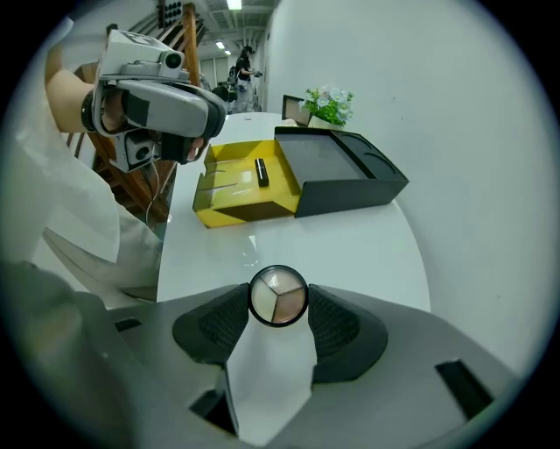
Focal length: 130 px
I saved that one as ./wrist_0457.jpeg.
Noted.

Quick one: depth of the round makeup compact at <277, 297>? 3.6 inches
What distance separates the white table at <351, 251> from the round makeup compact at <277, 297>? 6.6 inches
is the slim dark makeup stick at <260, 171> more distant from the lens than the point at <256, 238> yes
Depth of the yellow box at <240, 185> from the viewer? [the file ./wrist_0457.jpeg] 10.2 inches
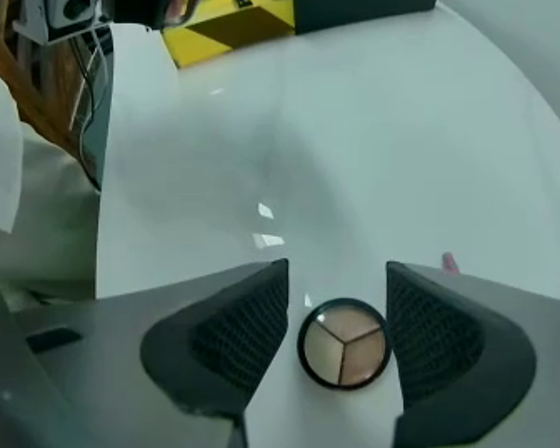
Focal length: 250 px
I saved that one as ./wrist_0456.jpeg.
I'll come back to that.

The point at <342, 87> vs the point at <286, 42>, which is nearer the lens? the point at <342, 87>
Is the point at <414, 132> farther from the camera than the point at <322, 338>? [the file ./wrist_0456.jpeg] yes
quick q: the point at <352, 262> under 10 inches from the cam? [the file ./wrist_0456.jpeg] yes
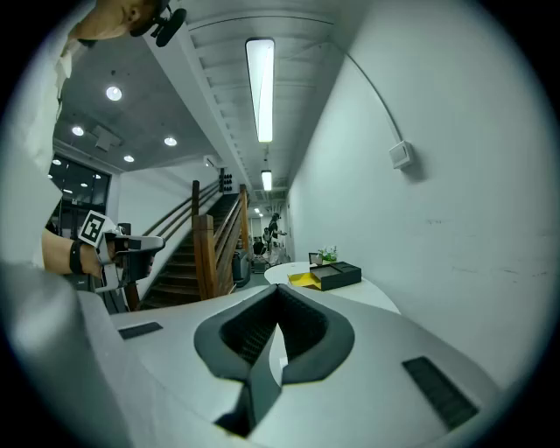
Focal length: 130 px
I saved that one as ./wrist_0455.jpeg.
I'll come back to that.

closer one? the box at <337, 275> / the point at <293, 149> the box at <337, 275>
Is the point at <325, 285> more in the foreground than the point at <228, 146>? yes
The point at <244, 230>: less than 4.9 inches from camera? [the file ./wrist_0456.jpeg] no
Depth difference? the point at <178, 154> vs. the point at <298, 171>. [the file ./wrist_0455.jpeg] 15.0 inches
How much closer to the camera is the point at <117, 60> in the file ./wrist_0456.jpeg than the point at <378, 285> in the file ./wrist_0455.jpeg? 11.6 inches
